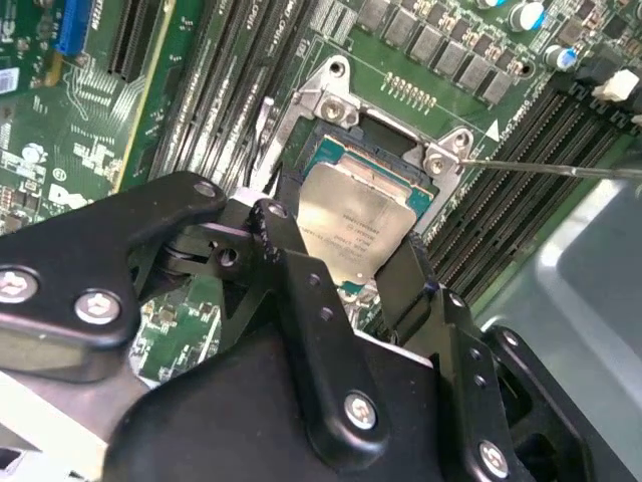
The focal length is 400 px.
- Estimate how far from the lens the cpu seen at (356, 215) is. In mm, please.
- 144 mm.
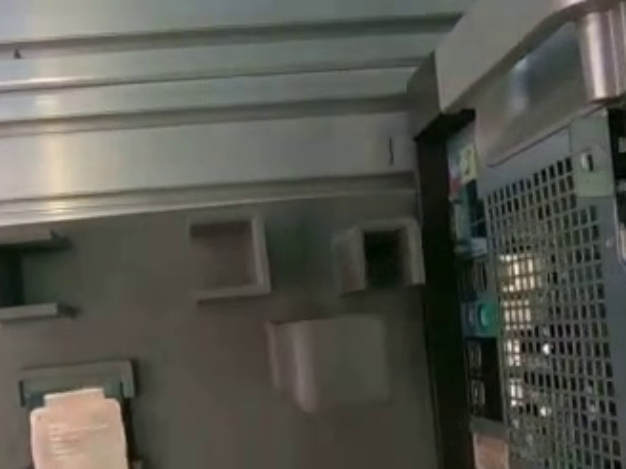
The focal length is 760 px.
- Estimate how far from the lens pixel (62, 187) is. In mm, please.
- 365 mm.
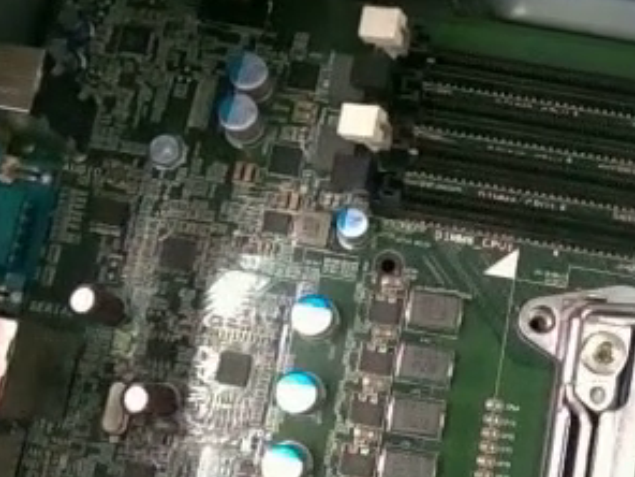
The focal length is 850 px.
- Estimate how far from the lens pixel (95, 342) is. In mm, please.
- 180 mm.
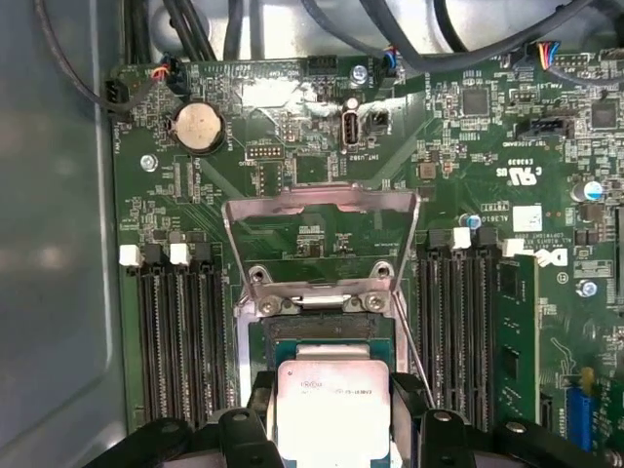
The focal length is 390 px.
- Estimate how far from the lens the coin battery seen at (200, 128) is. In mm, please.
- 167 mm.
